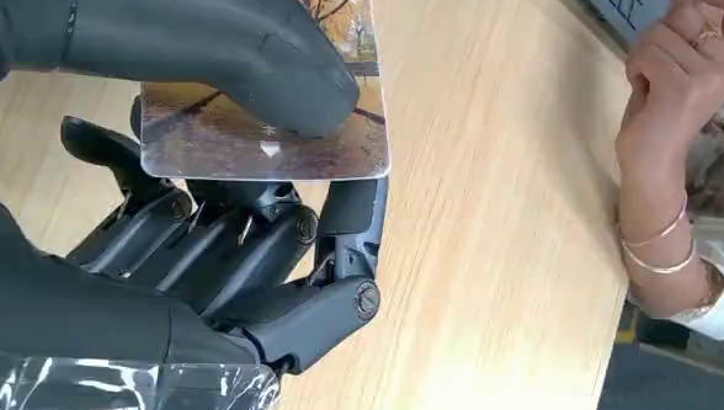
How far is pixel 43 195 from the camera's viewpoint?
0.622 ft

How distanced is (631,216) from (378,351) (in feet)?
0.80

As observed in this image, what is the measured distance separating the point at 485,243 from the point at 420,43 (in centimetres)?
14.1

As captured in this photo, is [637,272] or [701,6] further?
[637,272]

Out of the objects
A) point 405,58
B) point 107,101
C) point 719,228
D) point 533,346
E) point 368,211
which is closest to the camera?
point 368,211

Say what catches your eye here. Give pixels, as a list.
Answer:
- card [330,153]

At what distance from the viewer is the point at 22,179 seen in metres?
0.19

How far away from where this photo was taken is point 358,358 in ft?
1.00

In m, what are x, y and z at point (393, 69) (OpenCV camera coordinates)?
(0.017, -0.074, 0.288)

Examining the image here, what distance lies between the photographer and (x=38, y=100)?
188 millimetres

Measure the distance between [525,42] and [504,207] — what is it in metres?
0.11

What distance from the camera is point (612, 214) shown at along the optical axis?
1.544 feet

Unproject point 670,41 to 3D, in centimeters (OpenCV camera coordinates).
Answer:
(19.6, -10.5, 34.3)

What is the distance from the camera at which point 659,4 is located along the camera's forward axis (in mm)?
430

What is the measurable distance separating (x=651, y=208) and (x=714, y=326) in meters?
0.21

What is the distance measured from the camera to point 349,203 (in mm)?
136

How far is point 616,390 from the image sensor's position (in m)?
2.17

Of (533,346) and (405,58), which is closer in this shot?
(405,58)
